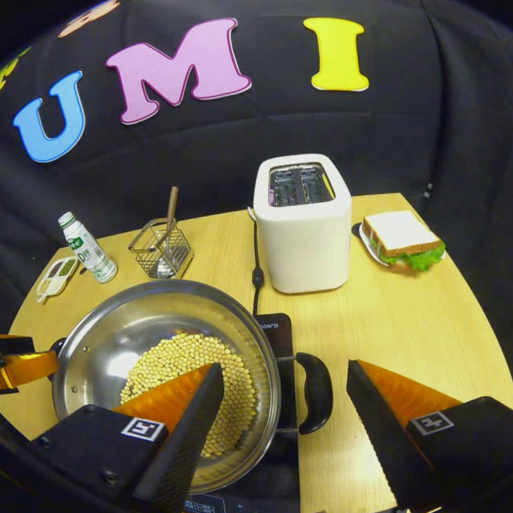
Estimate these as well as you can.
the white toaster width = 11.3 centimeters
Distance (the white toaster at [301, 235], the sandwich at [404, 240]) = 18.1 centimeters
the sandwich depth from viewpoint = 36.1 centimeters
